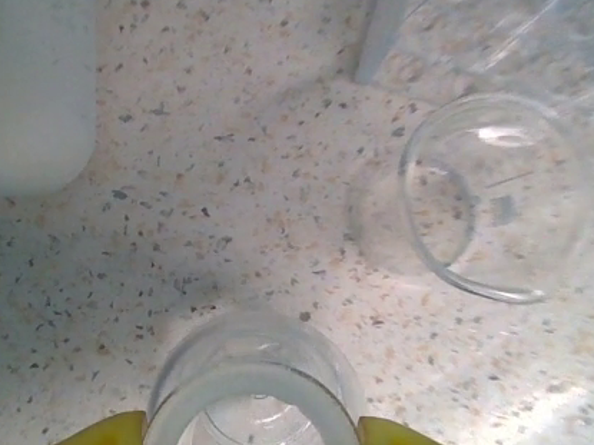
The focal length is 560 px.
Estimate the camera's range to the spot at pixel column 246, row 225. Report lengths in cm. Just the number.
18.7

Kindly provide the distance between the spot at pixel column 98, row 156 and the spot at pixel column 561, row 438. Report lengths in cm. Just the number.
18.3

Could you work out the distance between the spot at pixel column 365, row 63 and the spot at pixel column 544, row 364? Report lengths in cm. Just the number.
11.9

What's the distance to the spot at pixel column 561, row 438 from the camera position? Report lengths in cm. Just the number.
19.1

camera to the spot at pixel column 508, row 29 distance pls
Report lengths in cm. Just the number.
20.4

